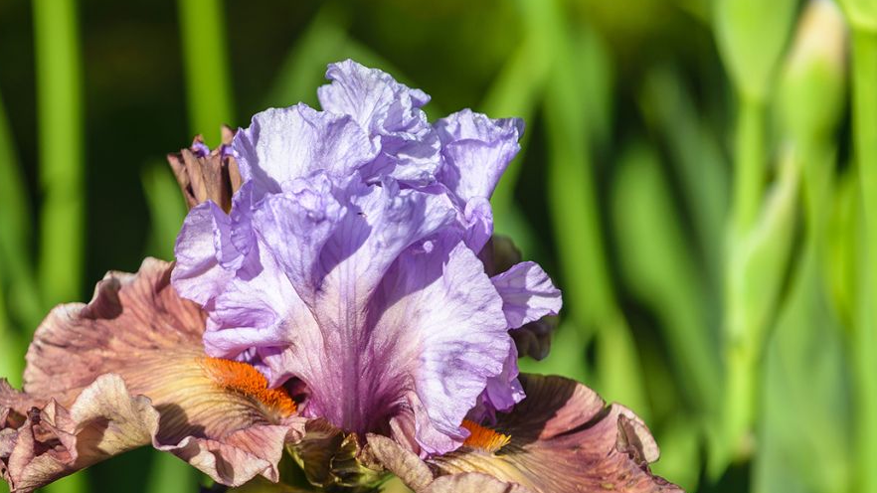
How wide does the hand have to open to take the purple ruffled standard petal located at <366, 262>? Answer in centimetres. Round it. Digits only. 6
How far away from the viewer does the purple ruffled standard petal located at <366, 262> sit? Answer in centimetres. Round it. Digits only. 35
